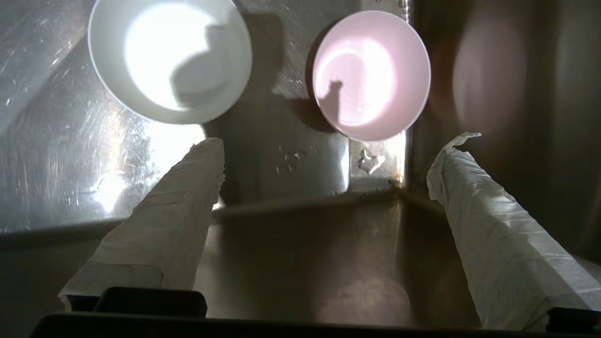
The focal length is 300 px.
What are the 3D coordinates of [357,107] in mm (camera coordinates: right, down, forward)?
(60, -68, 329)

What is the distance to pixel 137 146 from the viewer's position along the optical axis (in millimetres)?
288

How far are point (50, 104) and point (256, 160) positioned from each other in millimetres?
190

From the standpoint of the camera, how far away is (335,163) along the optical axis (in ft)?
1.088

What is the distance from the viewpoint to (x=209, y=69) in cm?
29.4

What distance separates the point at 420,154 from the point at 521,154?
10.6 centimetres

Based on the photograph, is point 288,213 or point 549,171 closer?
point 549,171

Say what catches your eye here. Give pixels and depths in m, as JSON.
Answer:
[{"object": "white bowl", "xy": [169, 61], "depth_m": 0.285}]

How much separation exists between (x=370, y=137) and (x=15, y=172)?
0.332 m

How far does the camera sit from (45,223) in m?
0.274

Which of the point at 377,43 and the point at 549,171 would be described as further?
the point at 377,43

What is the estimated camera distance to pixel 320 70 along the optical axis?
314 millimetres

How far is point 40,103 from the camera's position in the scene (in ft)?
0.875

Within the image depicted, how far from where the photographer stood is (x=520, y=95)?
24.5 cm

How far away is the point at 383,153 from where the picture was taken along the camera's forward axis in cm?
34.4

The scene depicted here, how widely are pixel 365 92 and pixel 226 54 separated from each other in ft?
0.494

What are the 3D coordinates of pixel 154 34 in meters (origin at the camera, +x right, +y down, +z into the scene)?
(-0.137, -0.127, 0.280)
